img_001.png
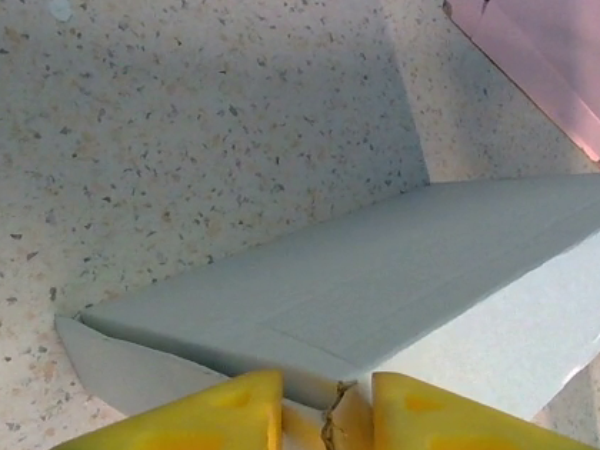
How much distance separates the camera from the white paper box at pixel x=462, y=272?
roughly 14.0 cm
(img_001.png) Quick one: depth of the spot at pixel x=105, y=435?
roughly 7.1 cm
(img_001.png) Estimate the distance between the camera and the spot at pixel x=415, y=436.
roughly 7.0 cm
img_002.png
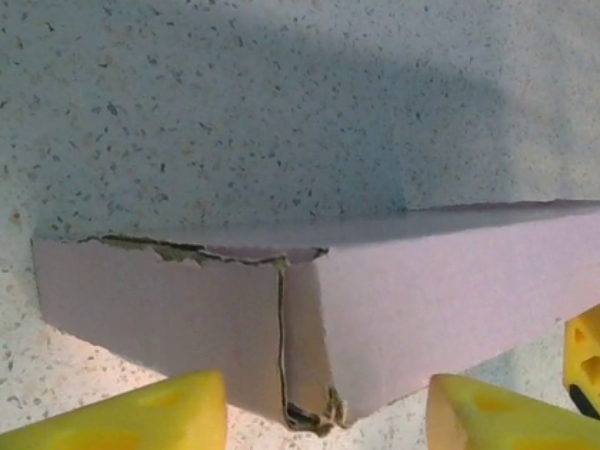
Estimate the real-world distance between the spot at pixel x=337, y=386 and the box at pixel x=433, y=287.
roughly 3.4 cm
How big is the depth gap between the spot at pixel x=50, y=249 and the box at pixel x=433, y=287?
roughly 6.4 cm
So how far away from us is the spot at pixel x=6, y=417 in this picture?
roughly 18.8 cm
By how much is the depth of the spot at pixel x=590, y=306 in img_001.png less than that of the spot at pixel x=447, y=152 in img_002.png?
20.0 cm
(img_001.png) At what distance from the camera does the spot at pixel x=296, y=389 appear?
roughly 9.8 cm
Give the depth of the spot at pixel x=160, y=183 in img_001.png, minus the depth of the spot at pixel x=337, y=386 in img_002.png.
11.1 cm
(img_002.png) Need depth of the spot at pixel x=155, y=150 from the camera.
roughly 22.0 cm
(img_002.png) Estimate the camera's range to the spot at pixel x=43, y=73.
roughly 19.1 cm
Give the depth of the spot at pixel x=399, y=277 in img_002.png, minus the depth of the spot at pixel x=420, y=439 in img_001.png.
4.2 cm
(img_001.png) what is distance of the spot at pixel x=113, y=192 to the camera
roughly 19.6 cm
